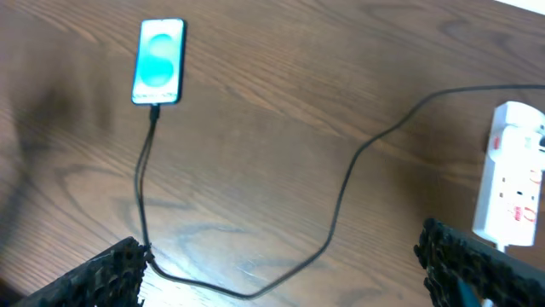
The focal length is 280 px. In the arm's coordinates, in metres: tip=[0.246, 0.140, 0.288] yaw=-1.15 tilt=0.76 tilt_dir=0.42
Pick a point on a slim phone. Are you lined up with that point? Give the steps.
Slim phone: pixel (159, 61)
Spot straight below the gripper: (269, 248)
Gap right in the image ≈ -0.181 m
Gap up in the image ≈ 0.281 m
Image right, in the arm's axes = (cos(yaw), sin(yaw)) = (cos(-1.15), sin(-1.15)) = (0.408, -0.913)
Image up, in the arm's axes = (-sin(yaw), cos(yaw)) = (0.913, 0.408)
Move = gap right · image right + gap up · image up = -0.181 · (0.408, -0.913) + 0.281 · (0.913, 0.408) = (0.183, 0.280) m
New position = tip + move = (0.246, 0.140) + (0.183, 0.280) = (0.429, 0.420) m
Distance to move = √(0.183² + 0.280²) = 0.334 m
Lined up (within 0.02 m)? 0.334 ≥ 0.02, so no
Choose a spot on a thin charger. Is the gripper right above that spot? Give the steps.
Thin charger: pixel (139, 196)
Spot straight below the gripper: (269, 248)
Gap right in the image ≈ -0.189 m
Gap up in the image ≈ 0.068 m
Image right, in the arm's axes = (cos(yaw), sin(yaw)) = (cos(-1.15), sin(-1.15)) = (0.408, -0.913)
Image up, in the arm's axes = (-sin(yaw), cos(yaw)) = (0.913, 0.408)
Move = gap right · image right + gap up · image up = -0.189 · (0.408, -0.913) + 0.068 · (0.913, 0.408) = (-0.015, 0.200) m
New position = tip + move = (0.246, 0.140) + (-0.015, 0.200) = (0.231, 0.340) m
Distance to move = √((-0.015)² + 0.200²) = 0.201 m
Lined up (within 0.02 m)? 0.201 ≥ 0.02, so no
